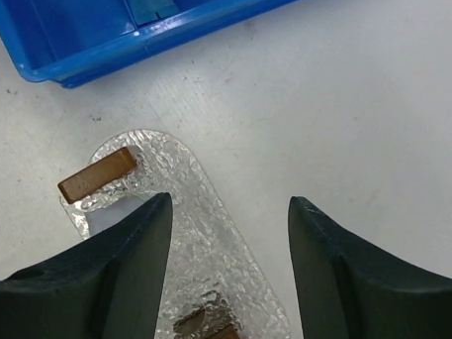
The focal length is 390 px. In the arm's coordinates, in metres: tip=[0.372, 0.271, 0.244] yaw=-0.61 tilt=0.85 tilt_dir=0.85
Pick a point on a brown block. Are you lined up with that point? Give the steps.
Brown block: at (118, 164)
Spot straight below the gripper: (200, 167)
Offset right in the picture ≈ -0.066 m
Offset up in the picture ≈ 0.007 m
Picture right, in the arm's axes = (cos(yaw), sin(yaw)) = (cos(-0.61), sin(-0.61)) = (0.820, -0.573)
Picture up, in the arm's axes = (-sin(yaw), cos(yaw)) = (0.573, 0.820)
Move = offset right × picture right + offset up × picture up = -0.066 × (0.820, -0.573) + 0.007 × (0.573, 0.820) = (-0.050, 0.044) m
Target = tip + move = (0.372, 0.271) + (-0.050, 0.044) = (0.322, 0.315) m
Distance to move = √((-0.050)² + 0.044²) = 0.067 m
Lined up (within 0.02 m)? 0.067 ≥ 0.02, so no
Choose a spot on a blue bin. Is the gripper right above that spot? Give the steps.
Blue bin: at (70, 30)
Spot straight below the gripper: (200, 167)
Offset right in the picture ≈ -0.122 m
Offset up in the picture ≈ 0.129 m
Picture right, in the arm's axes = (cos(yaw), sin(yaw)) = (cos(-0.61), sin(-0.61)) = (0.820, -0.573)
Picture up, in the arm's axes = (-sin(yaw), cos(yaw)) = (0.573, 0.820)
Move = offset right × picture right + offset up × picture up = -0.122 × (0.820, -0.573) + 0.129 × (0.573, 0.820) = (-0.026, 0.176) m
Target = tip + move = (0.372, 0.271) + (-0.026, 0.176) = (0.346, 0.447) m
Distance to move = √((-0.026)² + 0.176²) = 0.178 m
Lined up (within 0.02 m)? 0.178 ≥ 0.02, so no
